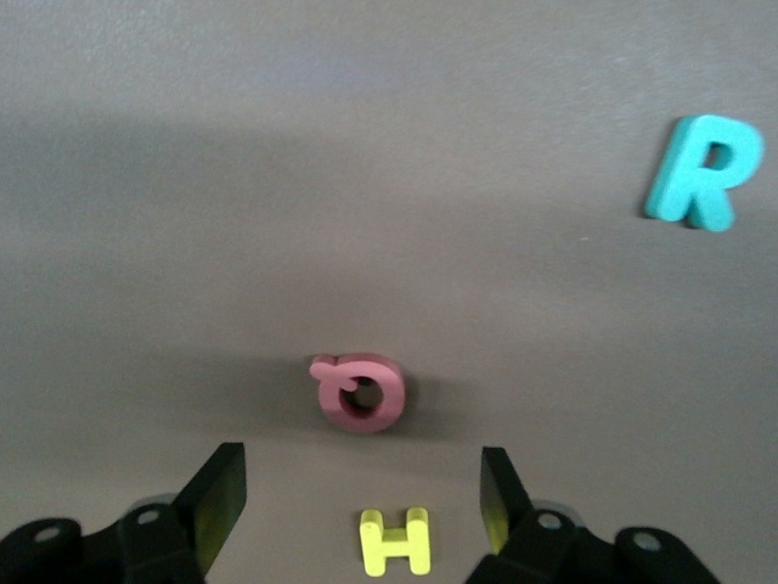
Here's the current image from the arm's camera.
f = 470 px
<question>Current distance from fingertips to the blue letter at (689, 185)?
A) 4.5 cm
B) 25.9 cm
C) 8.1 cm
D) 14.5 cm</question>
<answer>D</answer>
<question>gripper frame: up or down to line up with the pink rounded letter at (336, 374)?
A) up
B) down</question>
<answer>A</answer>
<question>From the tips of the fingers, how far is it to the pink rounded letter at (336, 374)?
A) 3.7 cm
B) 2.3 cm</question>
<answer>A</answer>
